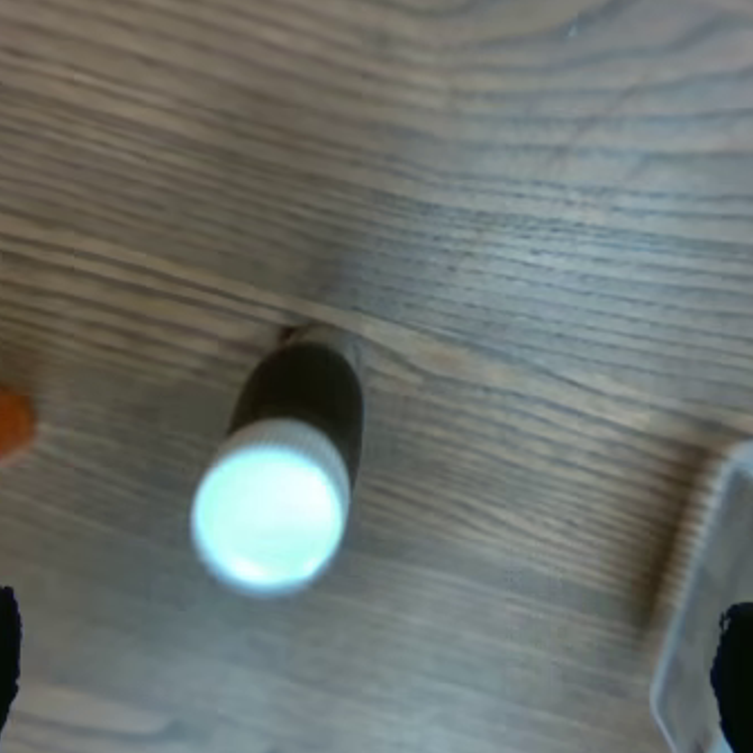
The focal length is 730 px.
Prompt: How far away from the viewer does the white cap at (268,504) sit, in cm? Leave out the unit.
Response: 13.8

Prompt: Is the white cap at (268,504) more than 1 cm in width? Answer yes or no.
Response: Yes.

